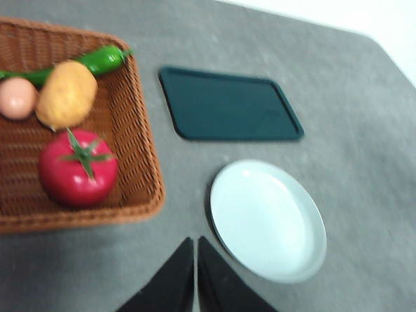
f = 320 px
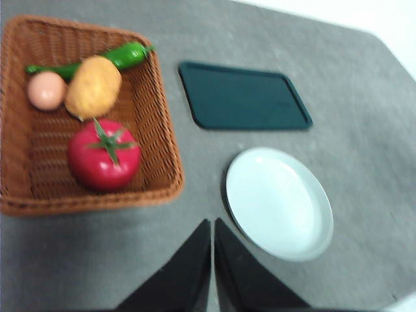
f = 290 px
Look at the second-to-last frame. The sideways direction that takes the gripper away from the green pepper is right.
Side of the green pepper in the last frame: left.
